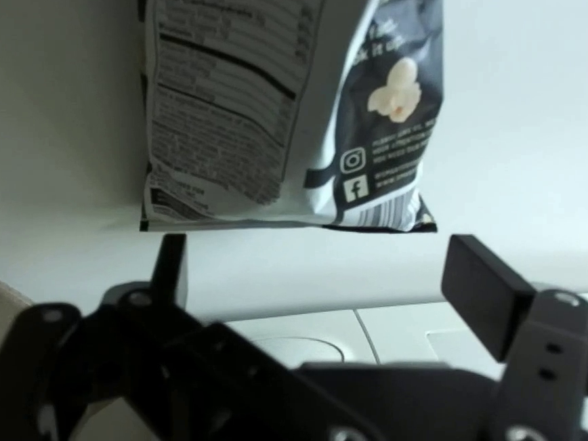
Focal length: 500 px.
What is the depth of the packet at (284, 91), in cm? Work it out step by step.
Real size ≈ 9.6 cm
Edges: (145, 91), (443, 92)
Size in pixels = √((443 - 145)² + (92 - 91)²) = 298 px
Distance from the camera = focal length × real size / size in pixels = 500 × 9.6 / 298 = 16.1 cm
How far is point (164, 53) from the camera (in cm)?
15.7
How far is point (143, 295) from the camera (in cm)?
11.7
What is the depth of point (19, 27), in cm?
16.9
